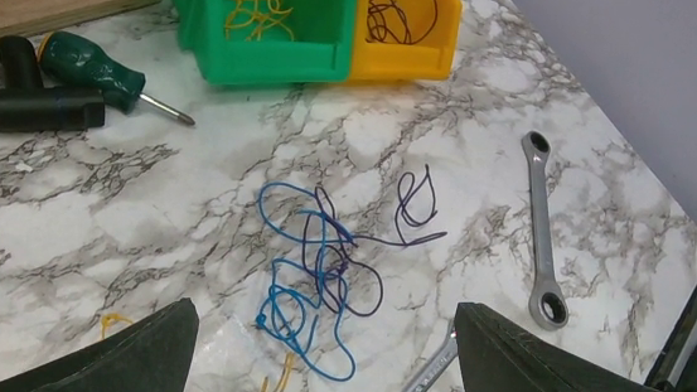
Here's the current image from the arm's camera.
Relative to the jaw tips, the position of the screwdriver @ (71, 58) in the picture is higher.
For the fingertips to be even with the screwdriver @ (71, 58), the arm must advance 201mm.
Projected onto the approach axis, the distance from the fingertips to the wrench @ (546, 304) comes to 168mm.
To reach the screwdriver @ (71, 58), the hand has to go left.
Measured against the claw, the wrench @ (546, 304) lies right.
